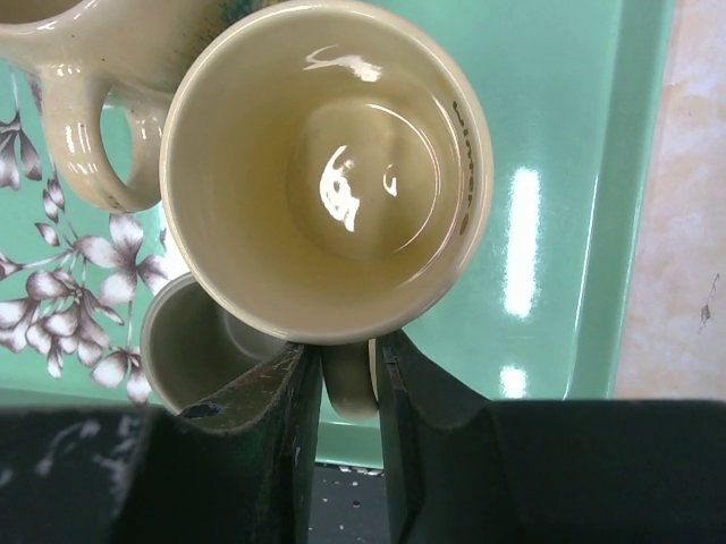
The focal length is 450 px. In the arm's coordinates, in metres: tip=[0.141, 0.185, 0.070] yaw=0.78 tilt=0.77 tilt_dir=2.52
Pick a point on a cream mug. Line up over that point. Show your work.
Cream mug: at (326, 170)
Going straight down, the gripper lands at: (351, 335)
Gap right in the picture ≈ -0.007 m
Gap up in the picture ≈ 0.054 m
Picture right, in the arm's axes = (cos(yaw), sin(yaw)) = (cos(0.78), sin(0.78)) = (0.711, 0.703)
Picture up, in the arm's axes = (-sin(yaw), cos(yaw)) = (-0.703, 0.711)
Move = gap right × picture right + gap up × picture up = -0.007 × (0.711, 0.703) + 0.054 × (-0.703, 0.711) = (-0.043, 0.033) m
Goal = tip + move = (0.141, 0.185) + (-0.043, 0.033) = (0.098, 0.218) m
Distance to move = √((-0.043)² + 0.033²) = 0.054 m
Lined up already (within 0.02 m)? 0.054 ≥ 0.02, so no
